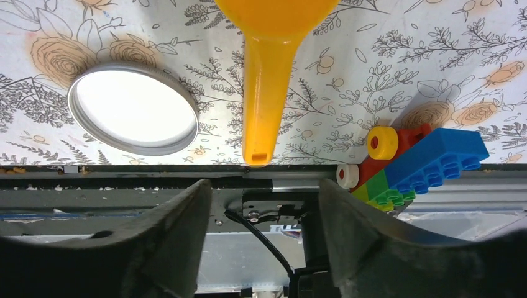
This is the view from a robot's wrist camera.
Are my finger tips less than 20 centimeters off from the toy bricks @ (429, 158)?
Yes.
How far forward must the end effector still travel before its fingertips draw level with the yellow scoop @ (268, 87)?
About 3.9 centimeters.
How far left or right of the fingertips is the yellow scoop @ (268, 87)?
0.2 centimeters to the right.
